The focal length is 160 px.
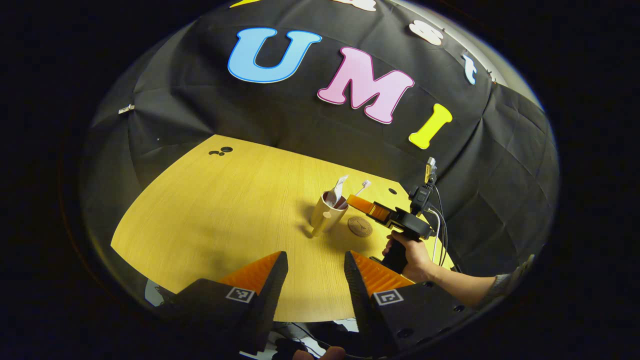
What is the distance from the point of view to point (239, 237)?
312mm

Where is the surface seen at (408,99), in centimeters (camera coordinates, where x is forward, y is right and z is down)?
(53.9, 39.7, -43.0)

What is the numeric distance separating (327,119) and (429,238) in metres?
0.73

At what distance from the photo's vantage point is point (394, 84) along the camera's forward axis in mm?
490

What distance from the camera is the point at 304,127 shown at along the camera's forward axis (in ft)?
2.15

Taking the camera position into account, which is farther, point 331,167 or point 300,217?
point 331,167

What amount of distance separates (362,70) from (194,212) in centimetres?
76.7

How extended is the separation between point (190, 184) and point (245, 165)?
0.743 ft

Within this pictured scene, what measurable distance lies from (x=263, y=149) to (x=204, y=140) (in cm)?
32.5

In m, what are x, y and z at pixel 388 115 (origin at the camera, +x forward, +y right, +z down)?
(0.604, 0.307, -0.350)

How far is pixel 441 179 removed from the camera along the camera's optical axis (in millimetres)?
849

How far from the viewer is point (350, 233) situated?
1.466 ft

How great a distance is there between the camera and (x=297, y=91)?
522 millimetres

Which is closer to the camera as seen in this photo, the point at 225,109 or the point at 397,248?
the point at 397,248

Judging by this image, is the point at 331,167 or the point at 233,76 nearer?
the point at 233,76

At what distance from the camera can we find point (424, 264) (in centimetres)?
21.7

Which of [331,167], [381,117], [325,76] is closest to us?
[325,76]

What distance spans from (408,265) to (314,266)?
8.06 inches

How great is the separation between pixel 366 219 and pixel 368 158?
0.40 meters

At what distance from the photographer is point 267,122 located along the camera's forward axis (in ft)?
2.04

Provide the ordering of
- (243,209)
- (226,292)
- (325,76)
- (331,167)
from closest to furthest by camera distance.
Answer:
(226,292) → (243,209) → (325,76) → (331,167)

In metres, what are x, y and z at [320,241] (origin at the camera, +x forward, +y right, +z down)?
(0.389, 0.004, 0.167)

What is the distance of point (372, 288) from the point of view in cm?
8.0
